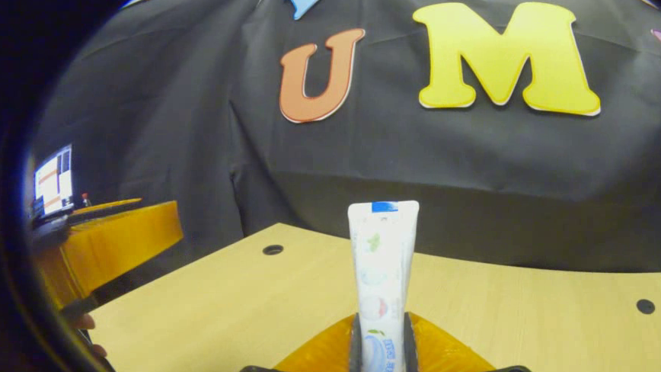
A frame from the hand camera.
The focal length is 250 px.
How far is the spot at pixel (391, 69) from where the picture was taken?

49 centimetres

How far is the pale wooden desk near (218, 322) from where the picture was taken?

30 centimetres

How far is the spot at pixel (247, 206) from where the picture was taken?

88 centimetres

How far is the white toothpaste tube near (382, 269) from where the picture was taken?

11 centimetres

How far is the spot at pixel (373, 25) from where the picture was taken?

51 centimetres

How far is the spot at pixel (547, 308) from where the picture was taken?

21 centimetres

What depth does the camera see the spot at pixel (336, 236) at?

63 centimetres

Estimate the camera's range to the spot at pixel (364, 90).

54 centimetres

